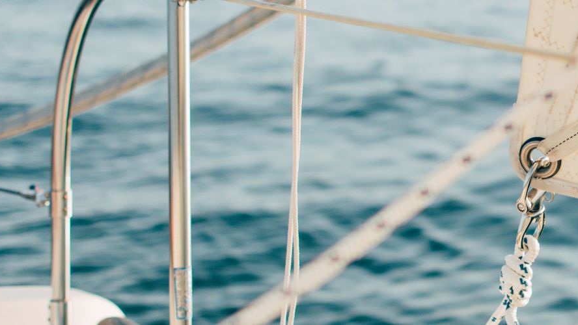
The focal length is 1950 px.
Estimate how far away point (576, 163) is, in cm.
209.3
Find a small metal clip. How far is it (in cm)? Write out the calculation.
Position in the image: (530, 204)
Opposite edges: (524, 248), (536, 160)
Span in pixels = sqrt((536 - 524)^2 + (248 - 160)^2) = 89 px
Physical span: about 9.5 cm
Depth = focal length * physical span / span in pixels = 1950 * 9.5 / 89 = 208.1 cm
